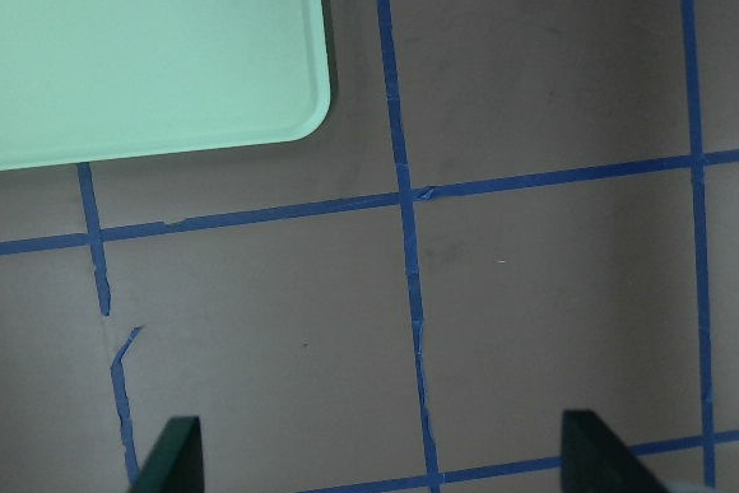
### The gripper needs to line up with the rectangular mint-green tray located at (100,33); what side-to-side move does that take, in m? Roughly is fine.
left 0.19

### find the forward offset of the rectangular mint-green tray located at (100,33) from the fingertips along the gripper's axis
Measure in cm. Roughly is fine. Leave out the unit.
29

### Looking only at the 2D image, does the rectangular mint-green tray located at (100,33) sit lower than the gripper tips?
no

